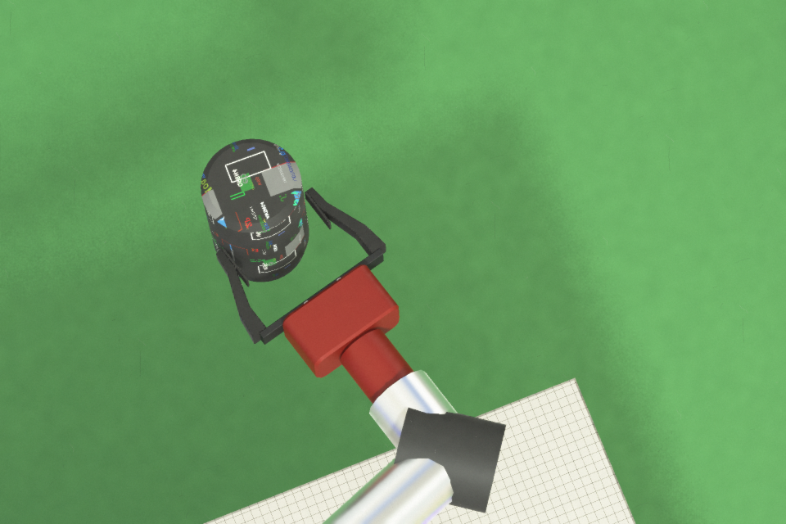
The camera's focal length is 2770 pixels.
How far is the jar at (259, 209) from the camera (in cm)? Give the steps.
Physical span ~ 8.3 cm
Edges: (208, 222), (304, 198)
Span in the image = sqrt((304 - 208)**2 + (222 - 198)**2) = 99 px
Distance from the camera = focal length * physical span / span in the image = 2770 * 8.3 / 99 = 232.2 cm
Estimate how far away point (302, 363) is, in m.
3.159
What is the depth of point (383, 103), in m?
3.226
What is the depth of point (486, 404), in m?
3.148
